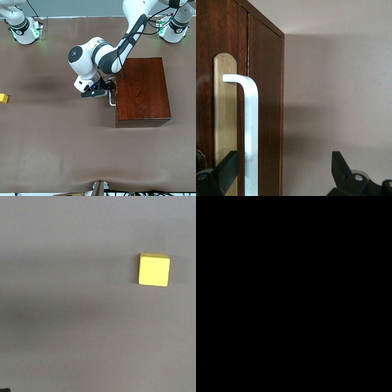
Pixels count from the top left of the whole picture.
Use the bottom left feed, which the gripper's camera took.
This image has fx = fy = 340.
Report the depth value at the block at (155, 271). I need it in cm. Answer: The block at (155, 271) is at a depth of 57.0 cm.
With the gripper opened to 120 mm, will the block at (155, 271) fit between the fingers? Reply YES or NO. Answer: YES
